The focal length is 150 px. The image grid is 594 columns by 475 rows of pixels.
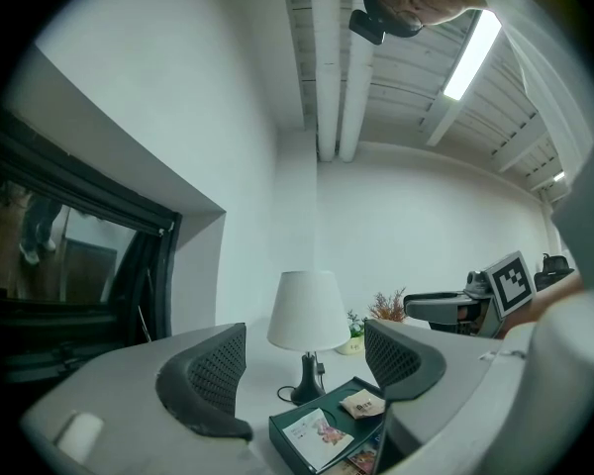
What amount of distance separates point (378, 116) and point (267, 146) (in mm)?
1420

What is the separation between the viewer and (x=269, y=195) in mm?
1207

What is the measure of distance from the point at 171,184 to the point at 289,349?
0.579 meters

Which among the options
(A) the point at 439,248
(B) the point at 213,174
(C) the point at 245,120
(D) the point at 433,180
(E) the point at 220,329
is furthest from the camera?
(D) the point at 433,180

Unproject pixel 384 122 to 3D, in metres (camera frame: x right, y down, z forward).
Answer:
(1.065, -1.442, 1.426)

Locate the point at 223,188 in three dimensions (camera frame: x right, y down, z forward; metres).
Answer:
(-0.312, -0.209, 0.584)

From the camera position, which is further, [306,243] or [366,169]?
[366,169]

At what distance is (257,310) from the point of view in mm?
932

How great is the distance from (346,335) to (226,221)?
1.992 ft

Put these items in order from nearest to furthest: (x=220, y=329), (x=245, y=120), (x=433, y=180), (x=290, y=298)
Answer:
(x=220, y=329), (x=290, y=298), (x=245, y=120), (x=433, y=180)

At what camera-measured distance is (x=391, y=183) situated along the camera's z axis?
1.380 metres

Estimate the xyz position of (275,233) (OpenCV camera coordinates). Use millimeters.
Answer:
(-174, -37, 1209)

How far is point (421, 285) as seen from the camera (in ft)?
3.632

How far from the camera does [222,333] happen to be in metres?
0.068

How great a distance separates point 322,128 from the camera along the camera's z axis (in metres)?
1.174

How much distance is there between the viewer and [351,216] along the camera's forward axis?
4.452 feet

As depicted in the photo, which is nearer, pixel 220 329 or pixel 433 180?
pixel 220 329

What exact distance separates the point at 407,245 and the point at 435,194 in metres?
0.767

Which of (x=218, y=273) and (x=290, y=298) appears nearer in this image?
(x=290, y=298)

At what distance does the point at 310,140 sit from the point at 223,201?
1.267 metres

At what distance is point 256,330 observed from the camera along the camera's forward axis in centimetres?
77.6

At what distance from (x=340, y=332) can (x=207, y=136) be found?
2.411ft

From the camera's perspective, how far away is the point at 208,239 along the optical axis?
59.2 cm
